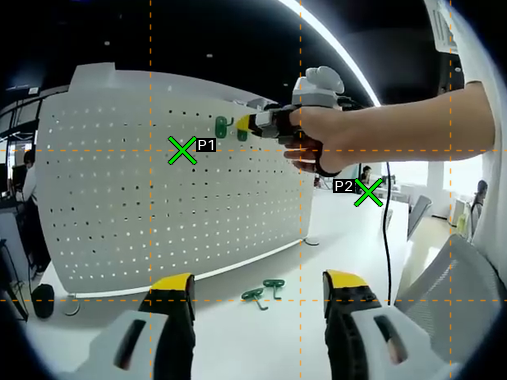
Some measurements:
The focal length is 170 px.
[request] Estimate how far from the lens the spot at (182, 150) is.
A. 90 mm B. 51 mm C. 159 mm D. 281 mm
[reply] D. 281 mm
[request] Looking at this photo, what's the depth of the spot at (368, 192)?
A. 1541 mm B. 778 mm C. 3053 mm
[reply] C. 3053 mm
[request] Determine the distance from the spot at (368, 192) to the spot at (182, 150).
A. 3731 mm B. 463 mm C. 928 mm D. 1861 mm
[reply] A. 3731 mm
